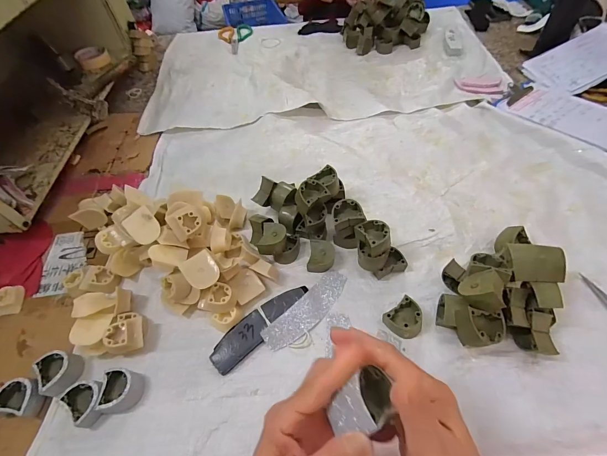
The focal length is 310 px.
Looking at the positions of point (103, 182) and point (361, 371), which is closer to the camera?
point (361, 371)

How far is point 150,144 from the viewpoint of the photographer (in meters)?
0.686

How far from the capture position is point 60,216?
1.908 feet

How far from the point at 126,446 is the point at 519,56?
1.148 meters

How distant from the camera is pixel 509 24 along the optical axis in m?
0.923

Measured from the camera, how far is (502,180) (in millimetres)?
550

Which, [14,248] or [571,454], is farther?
[14,248]

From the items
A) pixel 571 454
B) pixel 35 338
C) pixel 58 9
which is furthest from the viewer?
pixel 58 9

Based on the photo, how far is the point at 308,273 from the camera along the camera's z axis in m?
0.474

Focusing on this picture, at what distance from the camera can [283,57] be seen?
874 millimetres

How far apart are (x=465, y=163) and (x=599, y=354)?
13.70 inches

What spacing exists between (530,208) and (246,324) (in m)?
0.489

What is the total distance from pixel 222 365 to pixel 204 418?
2.37 inches

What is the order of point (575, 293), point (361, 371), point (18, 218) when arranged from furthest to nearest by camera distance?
1. point (18, 218)
2. point (575, 293)
3. point (361, 371)

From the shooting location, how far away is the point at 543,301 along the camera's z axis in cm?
35.4

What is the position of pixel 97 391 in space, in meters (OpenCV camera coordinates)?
(-0.249, 0.197, 0.372)

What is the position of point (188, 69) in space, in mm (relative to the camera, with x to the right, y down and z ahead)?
(-324, -447, 871)

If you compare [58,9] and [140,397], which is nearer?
[140,397]

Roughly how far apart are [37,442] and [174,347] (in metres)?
0.172

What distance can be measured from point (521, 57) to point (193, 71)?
2.890 ft

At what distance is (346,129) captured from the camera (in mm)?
668

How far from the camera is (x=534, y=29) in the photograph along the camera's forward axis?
86.8 centimetres

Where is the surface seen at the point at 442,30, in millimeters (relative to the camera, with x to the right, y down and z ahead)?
(416, -590, 923)
